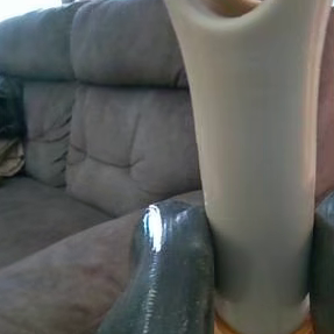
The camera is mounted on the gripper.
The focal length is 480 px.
How far is the broom handle at (x=252, y=186) from me, looking through this camera?
A: 4.1 centimeters
B: 8.0 centimeters
C: 15.3 centimeters
B
Could you work out the distance between the broom handle at (x=252, y=186) and the spot at pixel (x=195, y=283)?
1.9 centimeters
What depth would a depth sensor at the camera report for the spot at pixel (x=292, y=113)?
A: 11.9 centimeters
B: 4.3 centimeters
C: 7.2 centimeters
D: 2.6 centimeters
C
How much distance separates the camera from the spot at pixel (x=231, y=306)?
A: 9.3 centimeters
B: 16.4 centimeters
A
